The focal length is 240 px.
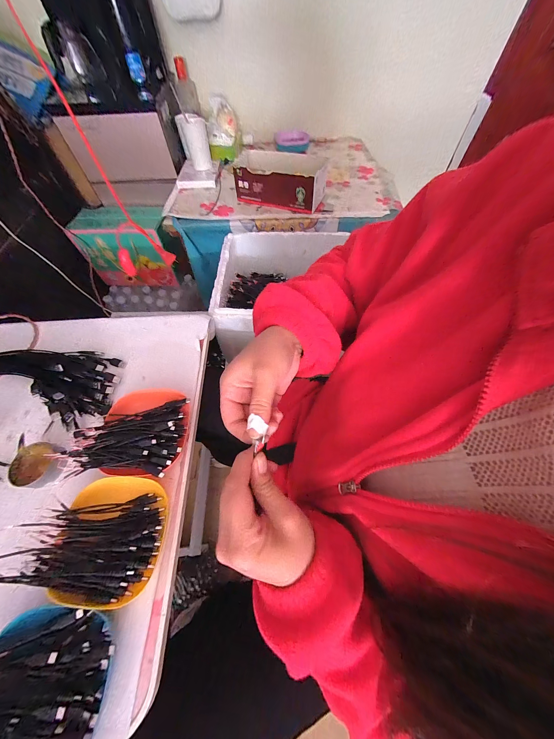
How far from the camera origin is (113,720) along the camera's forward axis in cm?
25.1

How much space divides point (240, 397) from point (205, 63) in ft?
4.312

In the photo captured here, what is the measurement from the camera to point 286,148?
2.911ft

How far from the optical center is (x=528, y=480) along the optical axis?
150mm

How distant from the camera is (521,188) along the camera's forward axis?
0.527 feet

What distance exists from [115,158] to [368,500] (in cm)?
115.1

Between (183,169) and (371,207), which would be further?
(183,169)

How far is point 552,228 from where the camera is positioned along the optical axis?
13.8 cm

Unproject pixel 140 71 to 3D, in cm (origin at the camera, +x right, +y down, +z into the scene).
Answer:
(-39.3, -85.8, 68.4)

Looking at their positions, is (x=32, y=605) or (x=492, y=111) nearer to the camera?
(x=32, y=605)

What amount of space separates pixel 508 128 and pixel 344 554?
74.82 inches

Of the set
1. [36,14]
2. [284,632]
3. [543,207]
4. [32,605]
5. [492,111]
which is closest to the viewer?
[543,207]

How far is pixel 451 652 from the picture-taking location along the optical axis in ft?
0.434

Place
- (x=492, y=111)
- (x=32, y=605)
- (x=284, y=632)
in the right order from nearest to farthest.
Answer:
1. (x=284, y=632)
2. (x=32, y=605)
3. (x=492, y=111)

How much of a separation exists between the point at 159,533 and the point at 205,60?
1426mm

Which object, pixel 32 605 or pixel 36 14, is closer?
pixel 32 605

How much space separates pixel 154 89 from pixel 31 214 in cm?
52.7

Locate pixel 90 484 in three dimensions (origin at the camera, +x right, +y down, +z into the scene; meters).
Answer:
(-0.260, 0.161, 0.332)

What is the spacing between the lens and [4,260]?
2.041 feet

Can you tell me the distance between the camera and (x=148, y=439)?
35.6 centimetres

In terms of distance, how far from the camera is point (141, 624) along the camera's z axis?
0.916ft

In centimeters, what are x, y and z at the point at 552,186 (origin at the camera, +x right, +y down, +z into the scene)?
(17.3, -11.5, 14.9)

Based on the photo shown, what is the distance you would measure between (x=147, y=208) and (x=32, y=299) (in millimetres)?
490
